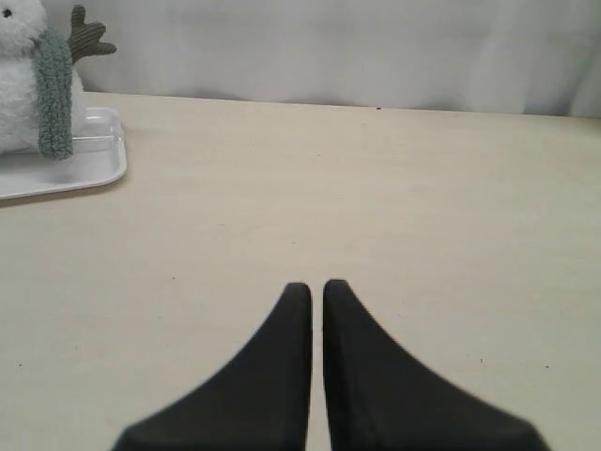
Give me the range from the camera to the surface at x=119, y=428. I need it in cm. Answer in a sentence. The surface at x=119, y=428 lies at roughly 27.5cm from the camera.
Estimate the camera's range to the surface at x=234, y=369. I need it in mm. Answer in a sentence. Measured from the camera, the surface at x=234, y=369 is 75mm away.
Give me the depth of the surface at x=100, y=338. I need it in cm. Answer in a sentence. The surface at x=100, y=338 appears at a camera distance of 32.7cm.
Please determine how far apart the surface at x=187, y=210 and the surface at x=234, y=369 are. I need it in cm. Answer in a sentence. A string stretched from the surface at x=187, y=210 to the surface at x=234, y=369 would measure 40.0cm.
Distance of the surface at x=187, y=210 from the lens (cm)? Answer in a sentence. The surface at x=187, y=210 lies at roughly 46.1cm from the camera.
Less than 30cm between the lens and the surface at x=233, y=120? no
